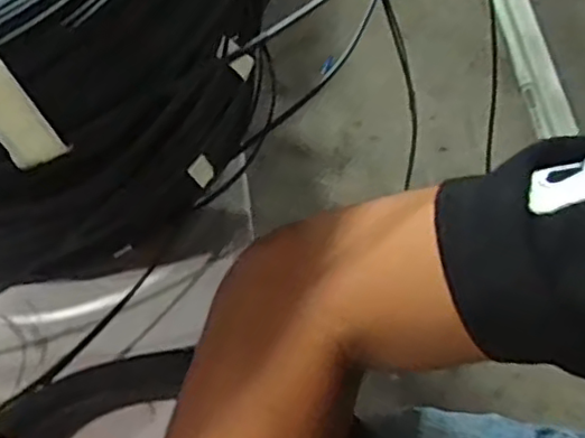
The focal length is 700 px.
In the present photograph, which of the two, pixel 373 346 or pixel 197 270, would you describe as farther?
pixel 197 270

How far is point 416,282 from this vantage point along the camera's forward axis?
0.294 metres

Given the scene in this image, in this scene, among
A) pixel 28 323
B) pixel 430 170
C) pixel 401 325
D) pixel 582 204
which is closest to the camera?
pixel 582 204

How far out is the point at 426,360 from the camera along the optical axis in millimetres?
307

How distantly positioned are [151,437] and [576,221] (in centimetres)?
24.8

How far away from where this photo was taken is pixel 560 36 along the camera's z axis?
4.780 ft

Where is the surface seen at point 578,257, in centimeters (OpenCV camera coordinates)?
(10.0, 1.3, 26.3)

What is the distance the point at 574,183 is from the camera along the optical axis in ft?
0.887

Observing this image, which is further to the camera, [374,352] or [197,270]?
[197,270]

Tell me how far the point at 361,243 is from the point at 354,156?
103.1 cm

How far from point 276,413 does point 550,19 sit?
1.347 meters

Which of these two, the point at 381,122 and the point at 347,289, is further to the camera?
the point at 381,122

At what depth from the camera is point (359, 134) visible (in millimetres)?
1367

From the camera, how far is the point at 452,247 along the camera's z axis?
28.4cm

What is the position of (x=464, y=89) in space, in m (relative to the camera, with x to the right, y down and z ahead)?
(0.340, -0.261, 1.436)

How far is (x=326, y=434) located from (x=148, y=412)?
127 mm

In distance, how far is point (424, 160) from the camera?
4.334 feet

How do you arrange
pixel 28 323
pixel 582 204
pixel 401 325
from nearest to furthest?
pixel 582 204 < pixel 401 325 < pixel 28 323

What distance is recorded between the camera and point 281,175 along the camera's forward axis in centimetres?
135.3

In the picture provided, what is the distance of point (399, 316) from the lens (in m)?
0.298

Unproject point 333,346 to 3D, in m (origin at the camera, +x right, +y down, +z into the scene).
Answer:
(0.016, 0.053, 0.302)

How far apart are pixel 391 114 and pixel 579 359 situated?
1078 millimetres

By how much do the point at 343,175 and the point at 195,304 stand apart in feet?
3.039
